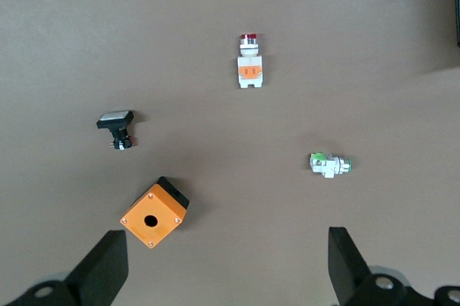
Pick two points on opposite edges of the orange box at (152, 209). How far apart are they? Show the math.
True span ≈ 7.5 cm
Opposite edges: (141, 198), (173, 230)
Apparent span = √((173 - 141)² + (230 - 198)²) = 45 px
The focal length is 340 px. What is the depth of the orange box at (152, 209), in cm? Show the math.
Depth = focal length · true span / apparent span = 340 · 7.5 / 45 = 56.7 cm
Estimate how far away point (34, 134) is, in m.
0.583
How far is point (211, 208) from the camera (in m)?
0.611
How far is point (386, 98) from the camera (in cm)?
55.8
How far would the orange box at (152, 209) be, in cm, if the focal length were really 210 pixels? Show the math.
Depth = focal length · true span / apparent span = 210 · 7.5 / 45 = 35.0 cm
